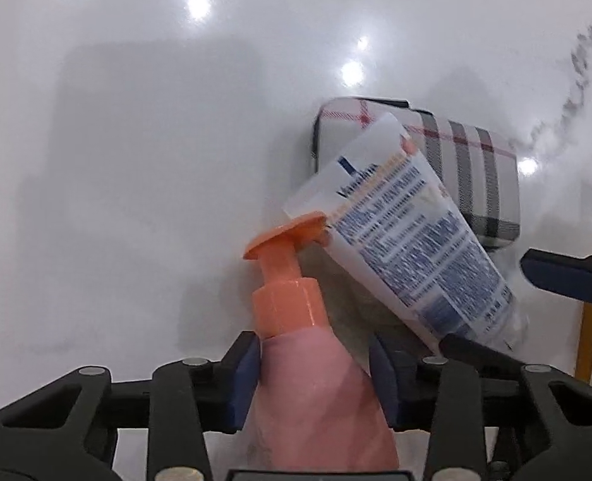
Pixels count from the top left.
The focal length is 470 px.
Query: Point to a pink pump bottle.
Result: (317, 395)
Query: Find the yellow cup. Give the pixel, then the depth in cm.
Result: Not in this picture
